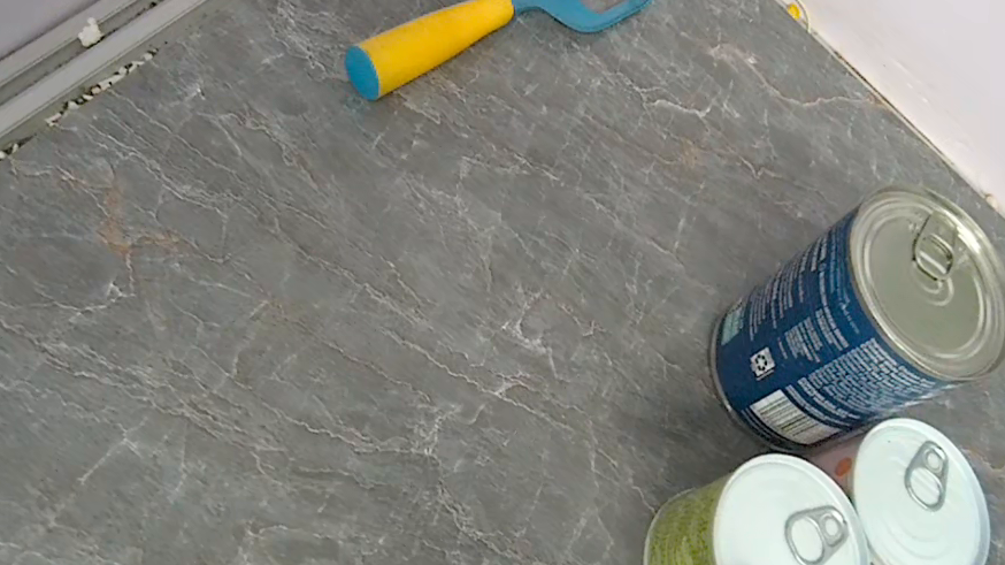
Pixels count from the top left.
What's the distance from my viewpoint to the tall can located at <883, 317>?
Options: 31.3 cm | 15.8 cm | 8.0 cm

31.3 cm

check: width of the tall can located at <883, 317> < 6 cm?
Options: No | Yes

No

